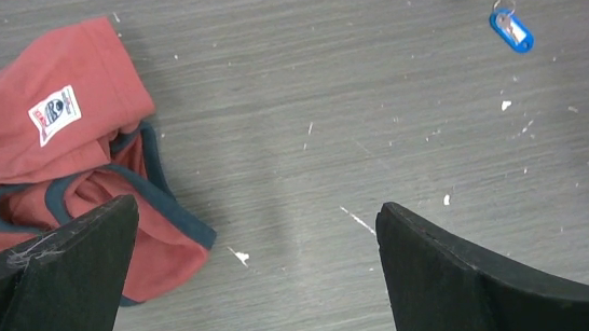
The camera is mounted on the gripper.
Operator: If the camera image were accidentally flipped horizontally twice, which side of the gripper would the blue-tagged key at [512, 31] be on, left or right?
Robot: Right
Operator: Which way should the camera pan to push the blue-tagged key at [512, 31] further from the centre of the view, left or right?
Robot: Left
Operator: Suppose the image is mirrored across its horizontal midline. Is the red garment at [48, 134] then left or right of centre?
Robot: Left
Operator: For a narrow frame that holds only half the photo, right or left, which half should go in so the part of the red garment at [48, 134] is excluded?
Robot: Right
